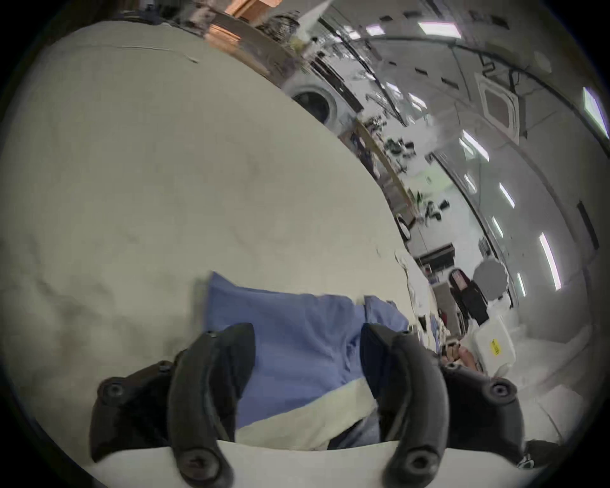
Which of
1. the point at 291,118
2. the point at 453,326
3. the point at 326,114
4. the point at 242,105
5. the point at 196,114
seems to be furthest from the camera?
the point at 453,326

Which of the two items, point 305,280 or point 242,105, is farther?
point 242,105

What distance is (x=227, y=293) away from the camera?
158 mm

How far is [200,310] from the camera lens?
0.457ft

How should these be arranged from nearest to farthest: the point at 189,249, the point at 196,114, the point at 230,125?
1. the point at 189,249
2. the point at 196,114
3. the point at 230,125

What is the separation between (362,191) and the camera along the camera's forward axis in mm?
744

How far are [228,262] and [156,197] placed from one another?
106mm

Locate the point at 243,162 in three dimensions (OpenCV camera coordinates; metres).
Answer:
(-0.097, -0.128, 0.255)

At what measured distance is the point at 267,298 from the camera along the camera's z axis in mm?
183

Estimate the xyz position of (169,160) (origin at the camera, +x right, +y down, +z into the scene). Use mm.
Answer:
(-160, -99, 159)

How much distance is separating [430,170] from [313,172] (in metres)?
5.83

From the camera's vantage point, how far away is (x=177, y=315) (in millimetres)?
121

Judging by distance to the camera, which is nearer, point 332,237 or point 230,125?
point 230,125

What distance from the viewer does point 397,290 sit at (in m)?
0.58

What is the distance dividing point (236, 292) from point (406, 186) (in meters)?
5.79

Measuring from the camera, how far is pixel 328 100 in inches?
43.38

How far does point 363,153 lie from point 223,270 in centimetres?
517.7

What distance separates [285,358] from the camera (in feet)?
0.57

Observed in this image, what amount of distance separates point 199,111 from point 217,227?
221 mm

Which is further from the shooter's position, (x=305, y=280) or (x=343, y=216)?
(x=343, y=216)

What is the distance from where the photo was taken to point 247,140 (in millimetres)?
284

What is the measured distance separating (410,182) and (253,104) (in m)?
5.66

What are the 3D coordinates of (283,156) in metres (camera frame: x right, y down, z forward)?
(-0.047, -0.190, 0.357)
